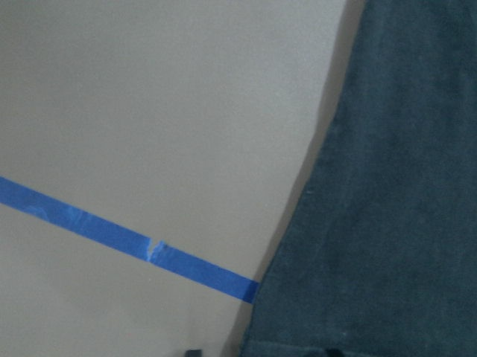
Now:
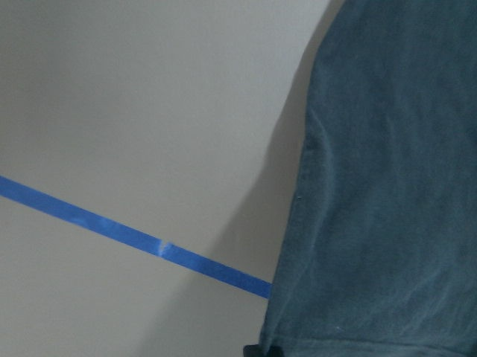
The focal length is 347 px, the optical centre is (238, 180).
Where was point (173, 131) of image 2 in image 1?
[166, 88]
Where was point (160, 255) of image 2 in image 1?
[148, 259]
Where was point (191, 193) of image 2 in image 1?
[192, 173]
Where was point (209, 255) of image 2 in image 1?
[217, 260]
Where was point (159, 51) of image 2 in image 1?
out of view
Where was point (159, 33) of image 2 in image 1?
out of view
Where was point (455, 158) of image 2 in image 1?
out of view
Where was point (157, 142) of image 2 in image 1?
[144, 103]
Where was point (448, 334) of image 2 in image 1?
out of view
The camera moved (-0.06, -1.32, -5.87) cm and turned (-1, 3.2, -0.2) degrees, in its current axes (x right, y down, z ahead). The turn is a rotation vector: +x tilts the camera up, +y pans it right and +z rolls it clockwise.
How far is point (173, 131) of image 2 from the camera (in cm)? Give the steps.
Match in image 1: (166, 88)
Lens distortion: small
Without the rotation = (166, 88) rotated by (1, -3.2, 0.2) degrees = (145, 80)
Parallax in y = 80 - 131 = -51 px
Pixels from centre = 80 - 180 = -100 px
Depth = (focal length * move down - pixels from centre * move ahead) / parallax = (347 * (-1.32) - (-100) * (-5.87)) / (-51) = (-458.04 - 587) / (-51) = -1045.04 / (-51) = 20.5 cm
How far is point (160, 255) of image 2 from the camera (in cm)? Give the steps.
Match in image 1: (148, 259)
Lens distortion: small
Without the rotation = (148, 259) rotated by (1, -3.2, 0.2) degrees = (127, 254)
Parallax in x = 127 - 160 = -33 px
Pixels from centre = 127 - 238 = -111 px
Depth = (focal length * move right - pixels from centre * move ahead) / parallax = (347 * (-0.06) - (-111) * (-5.87)) / (-33) = (-20.82 - 651.57) / (-33) = -672.39 / (-33) = 20.4 cm
